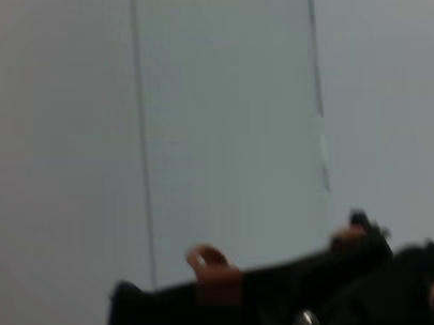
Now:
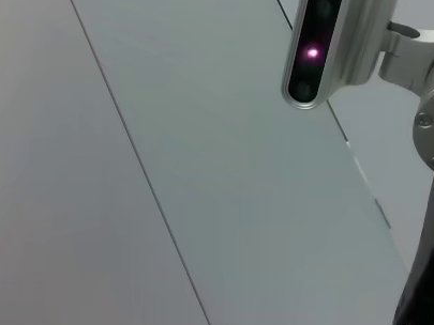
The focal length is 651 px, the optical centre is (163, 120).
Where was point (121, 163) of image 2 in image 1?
[118, 47]
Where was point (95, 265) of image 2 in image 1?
[69, 125]
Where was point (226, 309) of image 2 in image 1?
[166, 204]
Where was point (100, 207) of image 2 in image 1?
[87, 78]
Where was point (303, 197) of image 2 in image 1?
[264, 137]
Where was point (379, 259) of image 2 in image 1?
[310, 214]
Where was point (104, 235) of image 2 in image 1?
[84, 103]
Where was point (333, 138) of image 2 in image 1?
[309, 97]
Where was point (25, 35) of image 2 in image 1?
out of view
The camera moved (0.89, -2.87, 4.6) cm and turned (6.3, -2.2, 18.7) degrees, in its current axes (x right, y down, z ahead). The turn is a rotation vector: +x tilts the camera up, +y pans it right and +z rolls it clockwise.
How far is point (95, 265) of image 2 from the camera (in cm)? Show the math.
In image 1: (69, 125)
Lens distortion: small
With the camera's turn undone = (69, 125) rotated by (-6.3, 2.2, -18.7) degrees = (111, 222)
Disparity in y = 222 - 265 = -43 px
Pixels from centre = 222 - 120 = 102 px
Depth = (focal length * move down - pixels from centre * move ahead) / disparity = (651 * (-2.87) - 102 * 4.6) / (-43) = (-1868.37 - 469.2) / (-43) = -2337.57 / (-43) = 54.4 cm
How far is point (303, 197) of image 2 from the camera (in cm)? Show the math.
In image 1: (264, 137)
Lens distortion: small
With the camera's turn undone = (264, 137) rotated by (-6.3, 2.2, -18.7) degrees = (302, 170)
Disparity in y = 170 - 197 = -27 px
Pixels from centre = 170 - 120 = 50 px
Depth = (focal length * move down - pixels from centre * move ahead) / disparity = (651 * (-2.87) - 50 * 4.6) / (-27) = (-1868.37 - 230) / (-27) = -2098.37 / (-27) = 77.7 cm
